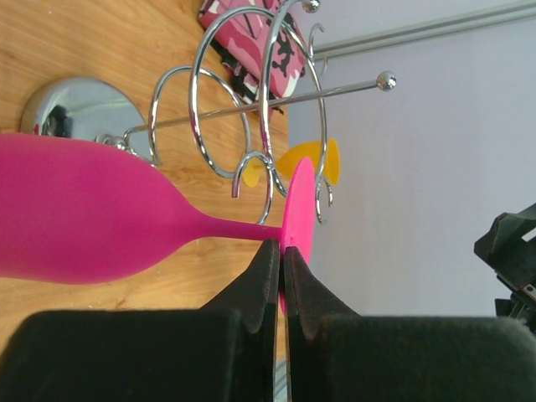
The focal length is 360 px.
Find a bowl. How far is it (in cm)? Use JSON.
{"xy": [63, 209], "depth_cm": 16.2}
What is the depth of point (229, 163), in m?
0.634
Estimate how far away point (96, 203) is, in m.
0.163
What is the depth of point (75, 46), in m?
0.367
